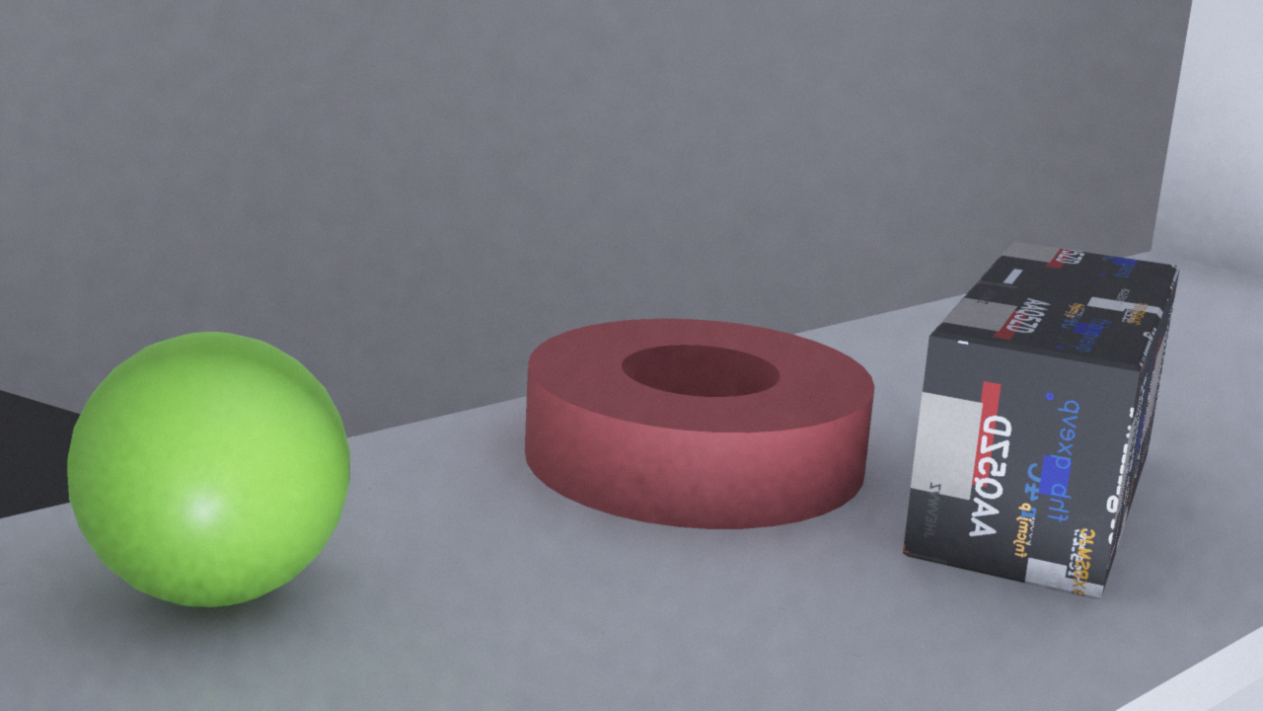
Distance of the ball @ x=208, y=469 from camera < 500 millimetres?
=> yep
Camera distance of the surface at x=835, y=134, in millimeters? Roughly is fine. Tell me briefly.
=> Somewhere near 2781 millimetres.
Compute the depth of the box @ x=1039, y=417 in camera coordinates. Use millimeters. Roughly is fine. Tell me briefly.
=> Looks like 258 millimetres.
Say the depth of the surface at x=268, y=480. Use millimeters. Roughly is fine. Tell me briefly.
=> I'd say 225 millimetres.
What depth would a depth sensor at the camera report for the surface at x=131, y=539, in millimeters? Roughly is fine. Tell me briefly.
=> Estimated at 224 millimetres.
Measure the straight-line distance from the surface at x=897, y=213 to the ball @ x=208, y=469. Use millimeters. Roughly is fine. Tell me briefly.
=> roughly 2611 millimetres
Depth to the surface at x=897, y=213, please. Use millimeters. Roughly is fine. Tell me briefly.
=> Estimated at 2762 millimetres.
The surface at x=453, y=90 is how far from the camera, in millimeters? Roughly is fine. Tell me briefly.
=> It's about 3159 millimetres away.
